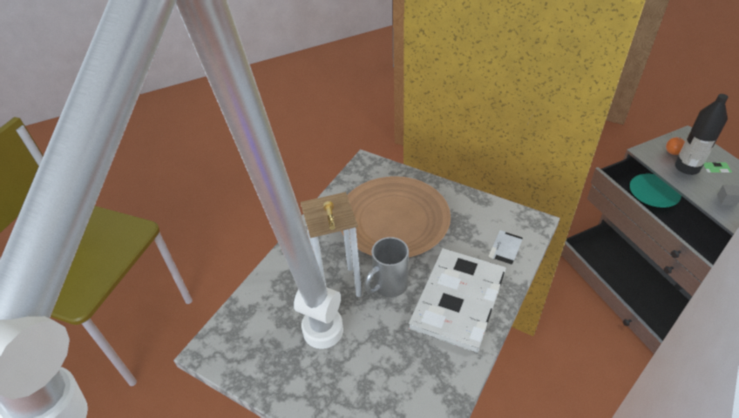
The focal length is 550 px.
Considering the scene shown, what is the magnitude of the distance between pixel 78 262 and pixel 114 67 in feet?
5.425

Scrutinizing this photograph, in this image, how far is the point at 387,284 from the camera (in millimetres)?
1114

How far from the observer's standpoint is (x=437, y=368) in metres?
1.031

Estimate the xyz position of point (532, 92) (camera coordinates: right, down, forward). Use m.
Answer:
(0.419, -0.300, 1.418)

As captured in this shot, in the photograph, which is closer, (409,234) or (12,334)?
(12,334)

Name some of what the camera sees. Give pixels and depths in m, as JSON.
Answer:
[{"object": "mug", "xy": [389, 275], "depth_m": 1.092}, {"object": "bolt", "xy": [328, 209], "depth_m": 0.996}, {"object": "book", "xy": [458, 300], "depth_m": 1.112}, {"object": "card", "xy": [505, 247], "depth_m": 1.224}]

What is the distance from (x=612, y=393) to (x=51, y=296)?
6.430 ft

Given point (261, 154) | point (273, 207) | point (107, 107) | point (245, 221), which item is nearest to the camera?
point (107, 107)

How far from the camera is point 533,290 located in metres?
1.927

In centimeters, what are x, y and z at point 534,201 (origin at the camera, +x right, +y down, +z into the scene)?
(49.8, -2.2, 165.6)

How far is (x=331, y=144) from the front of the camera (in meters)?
2.955

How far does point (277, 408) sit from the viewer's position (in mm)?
990

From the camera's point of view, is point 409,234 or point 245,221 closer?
point 409,234

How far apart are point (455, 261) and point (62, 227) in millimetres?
875

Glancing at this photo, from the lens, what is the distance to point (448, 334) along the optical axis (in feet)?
3.473

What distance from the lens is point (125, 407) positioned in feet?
6.489

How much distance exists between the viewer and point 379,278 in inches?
43.77

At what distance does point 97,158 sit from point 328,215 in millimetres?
578
